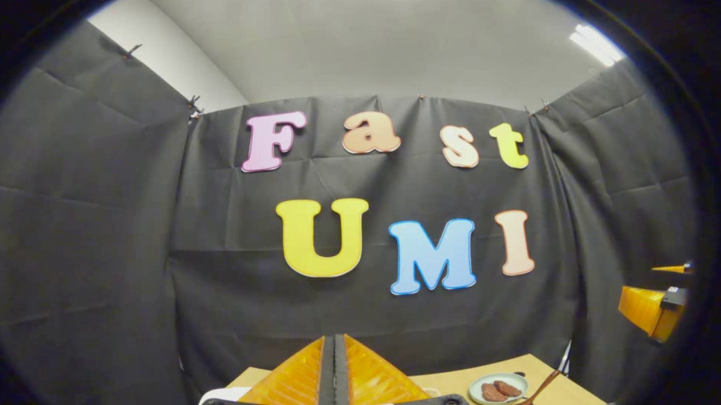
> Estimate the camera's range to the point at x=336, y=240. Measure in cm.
About 95.3cm.
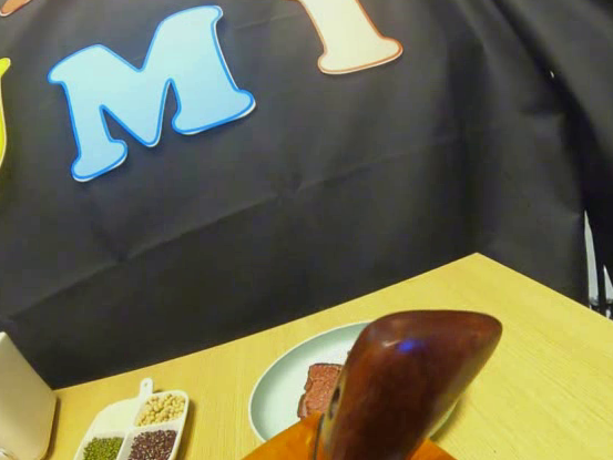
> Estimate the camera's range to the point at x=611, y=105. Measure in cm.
About 39.5cm.
